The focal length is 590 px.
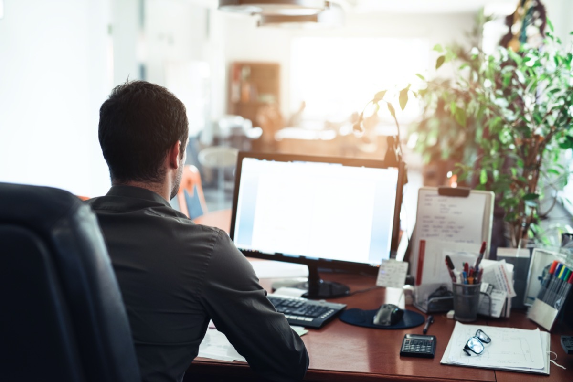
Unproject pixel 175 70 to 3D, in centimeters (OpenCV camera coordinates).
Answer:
(-112, -121, 595)

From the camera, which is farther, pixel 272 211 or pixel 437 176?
pixel 437 176

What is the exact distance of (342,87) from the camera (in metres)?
11.8

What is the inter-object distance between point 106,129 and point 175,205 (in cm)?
469

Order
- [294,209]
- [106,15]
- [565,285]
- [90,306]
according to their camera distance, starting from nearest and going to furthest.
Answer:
[90,306] < [565,285] < [294,209] < [106,15]

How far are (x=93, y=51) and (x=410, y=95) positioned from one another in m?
2.80

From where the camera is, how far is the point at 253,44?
11625 millimetres

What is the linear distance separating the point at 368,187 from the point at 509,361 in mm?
632

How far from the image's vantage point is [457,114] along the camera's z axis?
201 centimetres

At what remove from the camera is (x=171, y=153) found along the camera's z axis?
1201 mm

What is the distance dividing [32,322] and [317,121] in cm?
1130

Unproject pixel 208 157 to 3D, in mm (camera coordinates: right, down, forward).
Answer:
(-848, -363, 6465)

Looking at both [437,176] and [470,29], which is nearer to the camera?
[437,176]

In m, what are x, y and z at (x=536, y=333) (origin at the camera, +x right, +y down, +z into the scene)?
(0.63, 0.36, 1.49)

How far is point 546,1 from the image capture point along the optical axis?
12.2 feet

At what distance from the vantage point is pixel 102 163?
4.19 metres

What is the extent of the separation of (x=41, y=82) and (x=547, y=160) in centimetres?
270

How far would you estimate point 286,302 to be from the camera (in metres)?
1.68

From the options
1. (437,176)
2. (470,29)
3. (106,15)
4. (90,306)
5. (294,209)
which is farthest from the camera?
(470,29)

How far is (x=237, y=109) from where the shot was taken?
37.9ft

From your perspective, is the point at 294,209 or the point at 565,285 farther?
the point at 294,209

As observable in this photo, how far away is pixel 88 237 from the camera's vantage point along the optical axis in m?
0.64

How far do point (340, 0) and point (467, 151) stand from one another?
5.99 ft
